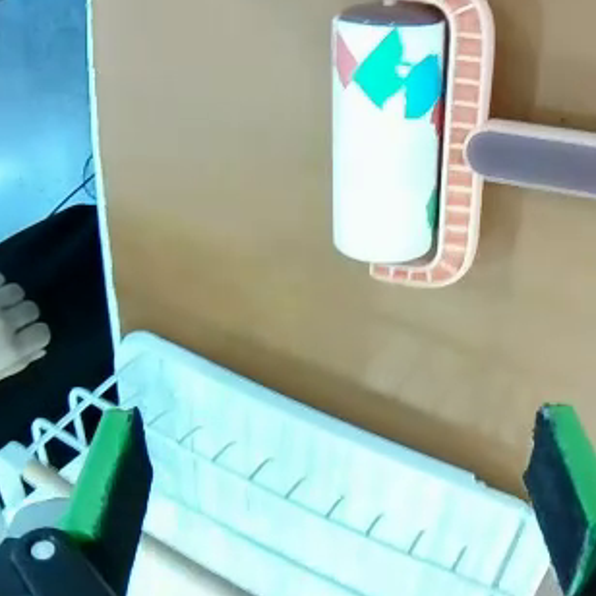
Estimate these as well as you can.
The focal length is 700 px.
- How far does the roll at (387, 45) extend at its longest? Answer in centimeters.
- ~10.9 cm.
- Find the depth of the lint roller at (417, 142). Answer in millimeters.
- ~282 mm.
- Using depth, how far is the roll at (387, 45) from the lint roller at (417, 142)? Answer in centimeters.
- ~4.2 cm.
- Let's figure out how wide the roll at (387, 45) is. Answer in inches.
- ~1.7 in.
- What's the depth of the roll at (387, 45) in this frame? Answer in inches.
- ~10.3 in.
